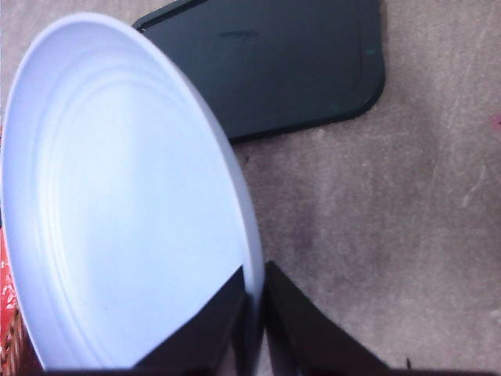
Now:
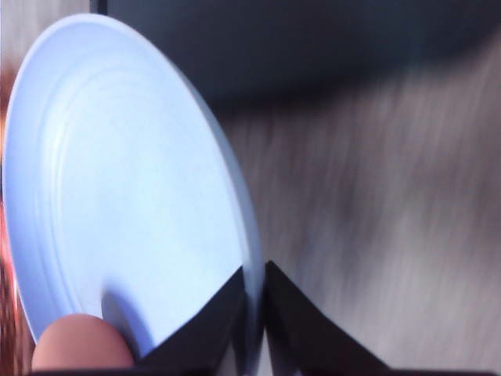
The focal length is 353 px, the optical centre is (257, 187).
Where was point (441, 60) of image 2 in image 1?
[353, 106]
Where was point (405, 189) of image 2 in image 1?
[337, 183]
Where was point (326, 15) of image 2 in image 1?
[289, 84]
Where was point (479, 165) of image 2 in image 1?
[378, 164]
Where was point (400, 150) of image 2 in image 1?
[333, 160]
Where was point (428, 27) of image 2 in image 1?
[346, 89]
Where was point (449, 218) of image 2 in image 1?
[363, 197]
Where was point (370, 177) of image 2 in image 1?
[316, 178]
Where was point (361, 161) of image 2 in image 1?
[310, 169]
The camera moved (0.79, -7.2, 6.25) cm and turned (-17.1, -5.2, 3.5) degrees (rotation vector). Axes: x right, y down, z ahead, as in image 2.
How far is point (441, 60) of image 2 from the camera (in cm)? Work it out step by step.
Match in image 1: (353, 106)
Lens distortion: small
Corrected for the turn = (353, 106) rotated by (17.1, 5.2, -3.5) degrees = (394, -30)
Disparity in y = -30 - 60 = -90 px
Pixels from centre = -30 - 187 = -217 px
Depth = (focal length * move down - pixels from centre * move ahead) / disparity = (353 * (-7.2) - (-217) * 6.25) / (-90) = (-2541.6 - (-1356.25)) / (-90) = -1185.35 / (-90) = 13.2 cm
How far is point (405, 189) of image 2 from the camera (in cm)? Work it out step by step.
Match in image 1: (337, 183)
Lens distortion: small
Corrected for the turn = (337, 183) rotated by (17.1, 5.2, -3.5) degrees = (373, 66)
Disparity in y = 66 - 189 = -123 px
Pixels from centre = 66 - 187 = -121 px
Depth = (focal length * move down - pixels from centre * move ahead) / disparity = (353 * (-7.2) - (-121) * 6.25) / (-123) = (-2541.6 - (-756.25)) / (-123) = -1785.35 / (-123) = 14.5 cm
